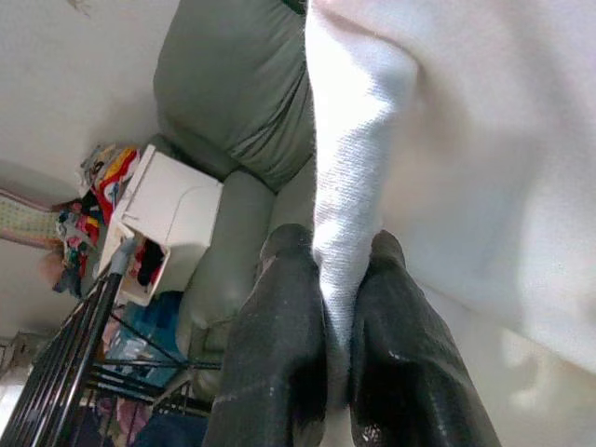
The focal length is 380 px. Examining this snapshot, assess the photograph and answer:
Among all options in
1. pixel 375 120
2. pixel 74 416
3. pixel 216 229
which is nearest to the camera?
pixel 375 120

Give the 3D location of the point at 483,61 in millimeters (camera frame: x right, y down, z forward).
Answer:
(40, -35, 80)

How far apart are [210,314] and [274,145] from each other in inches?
20.43

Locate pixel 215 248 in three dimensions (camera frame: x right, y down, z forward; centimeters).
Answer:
(-24.3, 7.1, 109.6)

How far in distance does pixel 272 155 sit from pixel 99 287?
630mm

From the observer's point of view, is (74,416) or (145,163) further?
(145,163)

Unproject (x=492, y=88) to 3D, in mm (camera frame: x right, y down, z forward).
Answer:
(44, -31, 85)

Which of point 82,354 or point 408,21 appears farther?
point 82,354

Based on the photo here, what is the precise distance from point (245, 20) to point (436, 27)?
1100 mm

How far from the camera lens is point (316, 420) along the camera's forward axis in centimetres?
6.2

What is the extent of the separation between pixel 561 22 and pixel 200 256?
1131 mm

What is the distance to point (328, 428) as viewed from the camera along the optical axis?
70mm

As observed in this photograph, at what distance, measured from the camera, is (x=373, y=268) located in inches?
2.74

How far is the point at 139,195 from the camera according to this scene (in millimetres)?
1105

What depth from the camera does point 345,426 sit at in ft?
0.234

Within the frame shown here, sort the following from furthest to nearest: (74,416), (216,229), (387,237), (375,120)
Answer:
(216,229) > (74,416) > (387,237) > (375,120)

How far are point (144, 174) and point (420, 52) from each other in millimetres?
1207

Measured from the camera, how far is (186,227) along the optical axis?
3.684ft

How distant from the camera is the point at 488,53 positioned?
0.259 feet

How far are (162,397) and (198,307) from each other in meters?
0.333

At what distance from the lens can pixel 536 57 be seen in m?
0.083

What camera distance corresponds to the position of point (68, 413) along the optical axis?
1.551ft

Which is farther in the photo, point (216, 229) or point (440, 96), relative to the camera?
point (216, 229)
